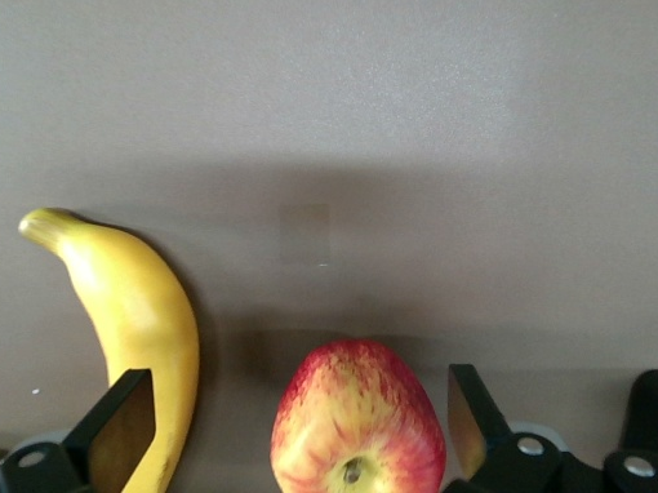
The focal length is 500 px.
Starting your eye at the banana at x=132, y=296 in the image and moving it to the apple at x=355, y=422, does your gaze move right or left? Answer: Right
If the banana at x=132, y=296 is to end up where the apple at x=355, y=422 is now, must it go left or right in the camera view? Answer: Right
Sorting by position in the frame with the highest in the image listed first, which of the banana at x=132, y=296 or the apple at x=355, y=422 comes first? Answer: The banana
